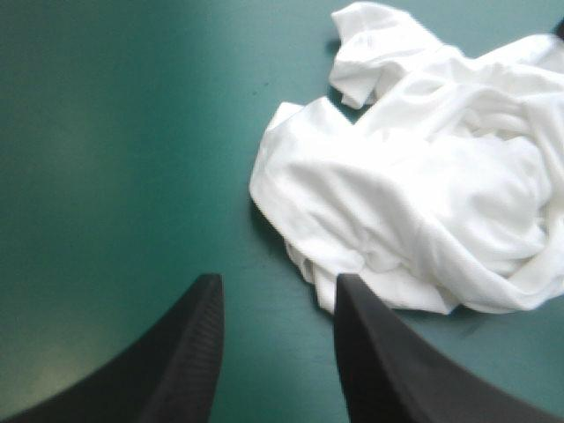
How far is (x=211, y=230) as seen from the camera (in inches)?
12.03

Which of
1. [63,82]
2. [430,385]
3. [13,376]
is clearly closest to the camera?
[430,385]

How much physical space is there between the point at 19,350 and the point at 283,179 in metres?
0.19

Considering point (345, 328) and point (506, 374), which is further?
point (506, 374)

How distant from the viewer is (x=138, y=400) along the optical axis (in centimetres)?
6.3

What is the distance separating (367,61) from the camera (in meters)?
0.33

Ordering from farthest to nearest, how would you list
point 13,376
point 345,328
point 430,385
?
point 13,376 → point 345,328 → point 430,385

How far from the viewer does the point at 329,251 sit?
27.6 cm

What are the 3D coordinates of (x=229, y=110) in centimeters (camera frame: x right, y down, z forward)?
(-3.9, -6.3, 34.7)

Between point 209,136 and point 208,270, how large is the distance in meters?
0.11

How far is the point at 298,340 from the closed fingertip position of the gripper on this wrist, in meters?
0.17

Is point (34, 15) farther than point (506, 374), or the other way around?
point (34, 15)

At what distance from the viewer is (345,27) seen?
0.35 meters

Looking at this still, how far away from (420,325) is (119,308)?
19.5 cm

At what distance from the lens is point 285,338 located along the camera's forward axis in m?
0.28

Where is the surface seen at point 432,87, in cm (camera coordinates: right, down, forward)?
(10.9, -7.3, 31.2)

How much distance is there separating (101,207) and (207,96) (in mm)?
119

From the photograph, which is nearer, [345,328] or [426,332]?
[345,328]

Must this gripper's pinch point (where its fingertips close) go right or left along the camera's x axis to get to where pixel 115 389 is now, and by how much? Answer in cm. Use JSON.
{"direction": "left", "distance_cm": 2.6}

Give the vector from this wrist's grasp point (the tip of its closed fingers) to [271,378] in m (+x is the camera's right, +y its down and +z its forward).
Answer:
(-0.006, 0.085, 0.149)

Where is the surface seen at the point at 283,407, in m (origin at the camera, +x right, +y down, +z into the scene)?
(0.003, 0.131, 0.264)

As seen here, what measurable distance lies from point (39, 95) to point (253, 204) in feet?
0.63

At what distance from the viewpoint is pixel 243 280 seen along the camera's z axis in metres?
0.29

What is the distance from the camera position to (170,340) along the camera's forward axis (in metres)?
0.08

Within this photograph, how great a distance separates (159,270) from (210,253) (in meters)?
0.04

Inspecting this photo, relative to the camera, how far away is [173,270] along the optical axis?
293mm

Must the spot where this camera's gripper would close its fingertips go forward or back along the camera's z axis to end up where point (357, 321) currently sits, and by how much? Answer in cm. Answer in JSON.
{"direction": "back", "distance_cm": 2.8}
